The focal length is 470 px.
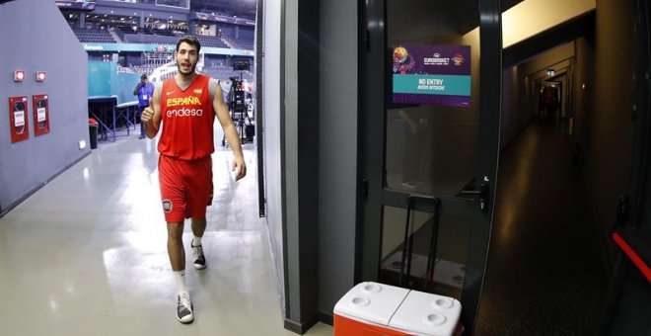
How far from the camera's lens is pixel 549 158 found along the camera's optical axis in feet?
31.4

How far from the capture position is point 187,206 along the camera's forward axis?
3137 mm

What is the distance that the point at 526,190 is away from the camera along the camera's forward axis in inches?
253

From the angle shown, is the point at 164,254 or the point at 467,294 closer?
the point at 467,294

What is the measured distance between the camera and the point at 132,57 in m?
30.3

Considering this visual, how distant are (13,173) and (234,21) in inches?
1550

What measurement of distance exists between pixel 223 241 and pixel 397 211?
2223 mm

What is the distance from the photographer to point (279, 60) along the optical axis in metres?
2.46

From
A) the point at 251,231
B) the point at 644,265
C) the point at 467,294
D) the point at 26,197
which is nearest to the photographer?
the point at 644,265

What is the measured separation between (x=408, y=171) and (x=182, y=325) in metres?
1.55

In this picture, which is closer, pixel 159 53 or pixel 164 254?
pixel 164 254

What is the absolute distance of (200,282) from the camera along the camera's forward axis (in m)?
3.31

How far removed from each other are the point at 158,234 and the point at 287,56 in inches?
106

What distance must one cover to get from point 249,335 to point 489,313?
4.63 ft

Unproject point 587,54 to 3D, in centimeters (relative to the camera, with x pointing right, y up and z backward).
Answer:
(404, 174, -725)

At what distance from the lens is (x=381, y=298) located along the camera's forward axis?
2.05 metres

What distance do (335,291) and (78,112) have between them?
709 centimetres

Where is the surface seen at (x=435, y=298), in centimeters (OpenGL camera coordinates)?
(48, -57, -205)

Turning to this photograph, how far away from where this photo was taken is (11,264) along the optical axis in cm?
359

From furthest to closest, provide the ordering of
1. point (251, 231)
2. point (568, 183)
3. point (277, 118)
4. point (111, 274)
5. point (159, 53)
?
point (159, 53) > point (568, 183) > point (251, 231) > point (111, 274) > point (277, 118)

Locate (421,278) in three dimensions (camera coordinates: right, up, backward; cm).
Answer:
(50, -57, -242)

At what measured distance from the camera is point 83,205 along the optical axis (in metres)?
5.34

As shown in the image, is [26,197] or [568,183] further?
[568,183]
